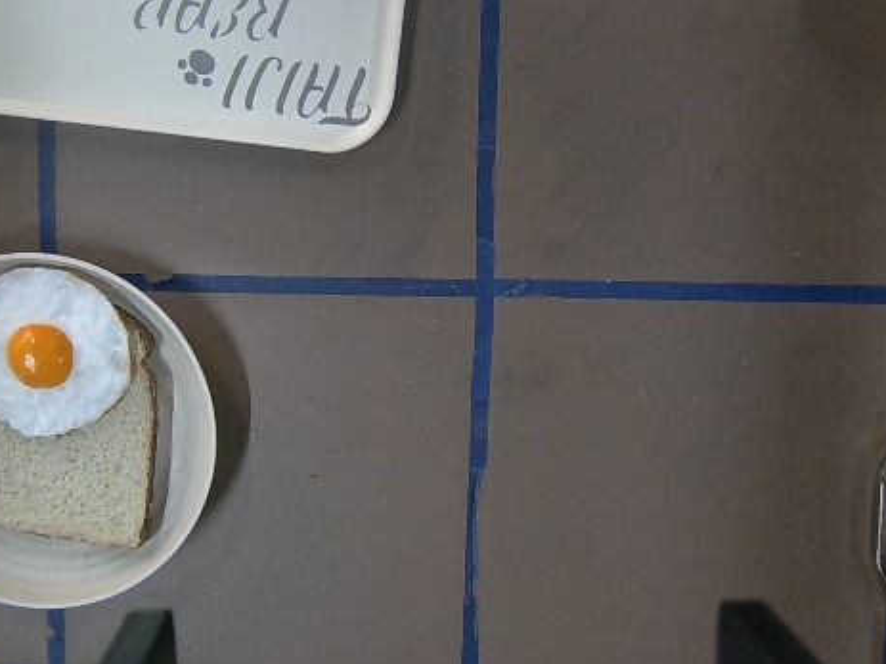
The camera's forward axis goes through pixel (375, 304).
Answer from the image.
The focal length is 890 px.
Find x, y, z, in centimeters, such that the egg-topped slice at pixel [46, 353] is at the fingertip point plus (x, y, z) along the camera axes x forward, y right, z down.
=> 31.5, -18.7, -3.2
Roughly where is the bread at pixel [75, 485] relative to the camera, in centimeters? Use x forward, y right, z down for the axes and give x, y, z.
=> 49.6, -16.7, 10.1
